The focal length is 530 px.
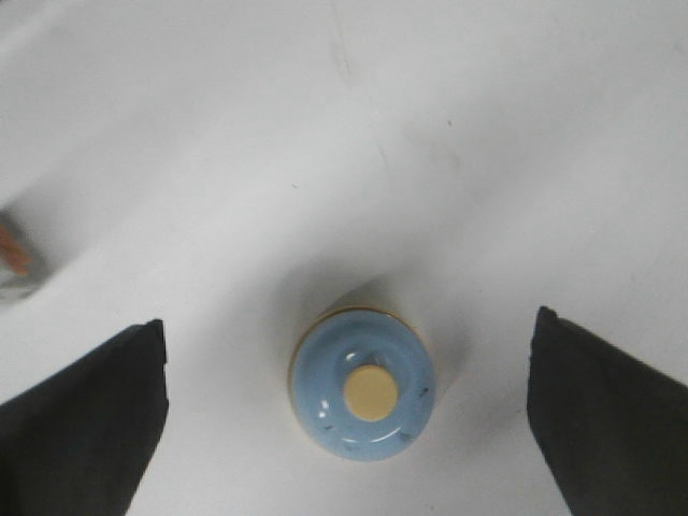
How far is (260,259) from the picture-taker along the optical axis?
0.788 ft

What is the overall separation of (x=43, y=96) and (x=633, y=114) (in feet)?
0.921

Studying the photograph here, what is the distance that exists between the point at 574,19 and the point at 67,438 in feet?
0.917

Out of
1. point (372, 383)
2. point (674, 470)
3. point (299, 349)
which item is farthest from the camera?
point (299, 349)

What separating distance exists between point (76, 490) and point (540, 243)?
219 millimetres

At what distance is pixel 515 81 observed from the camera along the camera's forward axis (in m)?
0.259

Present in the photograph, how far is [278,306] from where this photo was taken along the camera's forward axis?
0.238 metres

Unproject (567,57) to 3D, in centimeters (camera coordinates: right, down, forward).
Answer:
(10.9, -8.7, 26.2)

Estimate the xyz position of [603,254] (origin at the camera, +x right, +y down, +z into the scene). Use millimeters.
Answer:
(121, 9, 248)

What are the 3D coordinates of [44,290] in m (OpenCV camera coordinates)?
(-0.132, 0.025, 0.233)

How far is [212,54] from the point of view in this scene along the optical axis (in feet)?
0.831

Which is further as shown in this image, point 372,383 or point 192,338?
point 192,338

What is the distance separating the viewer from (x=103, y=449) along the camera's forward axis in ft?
0.261

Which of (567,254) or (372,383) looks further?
(567,254)

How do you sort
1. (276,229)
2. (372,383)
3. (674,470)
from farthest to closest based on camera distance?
1. (276,229)
2. (372,383)
3. (674,470)

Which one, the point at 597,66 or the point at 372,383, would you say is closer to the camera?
the point at 372,383

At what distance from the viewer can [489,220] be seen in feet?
0.813

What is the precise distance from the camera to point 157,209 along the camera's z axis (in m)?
0.241

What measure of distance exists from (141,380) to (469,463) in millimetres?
181

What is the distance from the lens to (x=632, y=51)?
26.4cm

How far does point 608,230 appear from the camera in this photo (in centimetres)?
25.0

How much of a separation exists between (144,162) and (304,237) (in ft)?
0.267

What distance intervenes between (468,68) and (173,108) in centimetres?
14.3
